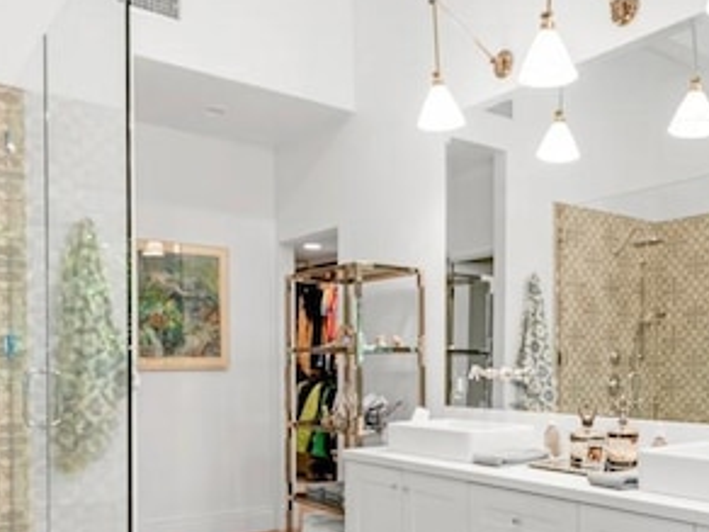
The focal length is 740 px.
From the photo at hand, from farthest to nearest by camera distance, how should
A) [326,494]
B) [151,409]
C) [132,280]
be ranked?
1. [151,409]
2. [326,494]
3. [132,280]

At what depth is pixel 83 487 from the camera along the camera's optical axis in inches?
114

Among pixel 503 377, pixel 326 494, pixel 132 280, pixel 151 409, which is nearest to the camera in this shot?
pixel 132 280

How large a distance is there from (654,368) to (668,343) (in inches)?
4.7

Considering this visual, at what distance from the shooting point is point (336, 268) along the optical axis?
4138 millimetres

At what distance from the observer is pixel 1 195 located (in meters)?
3.61

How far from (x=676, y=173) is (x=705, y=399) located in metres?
0.85

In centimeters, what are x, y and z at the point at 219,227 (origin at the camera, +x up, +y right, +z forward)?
(24, -87, 528)

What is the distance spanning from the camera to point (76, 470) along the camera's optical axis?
294cm

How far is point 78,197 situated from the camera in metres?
3.13

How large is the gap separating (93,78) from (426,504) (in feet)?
6.76

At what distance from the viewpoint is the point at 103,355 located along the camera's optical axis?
9.01 feet

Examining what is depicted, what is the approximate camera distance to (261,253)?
5.41 meters

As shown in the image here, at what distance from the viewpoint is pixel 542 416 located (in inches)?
125

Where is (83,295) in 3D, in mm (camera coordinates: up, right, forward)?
(-125, -984, 2963)

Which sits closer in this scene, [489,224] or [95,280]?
[95,280]

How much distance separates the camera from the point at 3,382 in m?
3.48

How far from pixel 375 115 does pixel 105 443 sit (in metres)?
2.53

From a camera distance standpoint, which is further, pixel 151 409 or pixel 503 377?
pixel 151 409

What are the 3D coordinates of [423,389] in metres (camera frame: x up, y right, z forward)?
(-0.67, 0.38, 3.92)

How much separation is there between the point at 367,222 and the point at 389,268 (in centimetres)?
56

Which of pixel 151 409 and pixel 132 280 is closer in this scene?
pixel 132 280

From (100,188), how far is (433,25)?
1983mm
